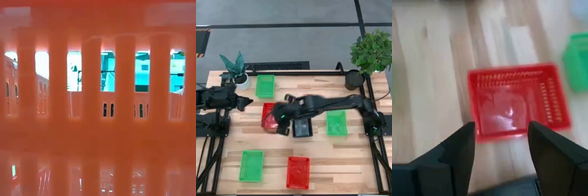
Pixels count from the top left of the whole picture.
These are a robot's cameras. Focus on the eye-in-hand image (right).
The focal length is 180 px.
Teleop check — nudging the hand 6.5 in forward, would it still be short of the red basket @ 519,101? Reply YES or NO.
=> YES
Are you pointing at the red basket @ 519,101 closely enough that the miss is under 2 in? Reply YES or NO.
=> NO
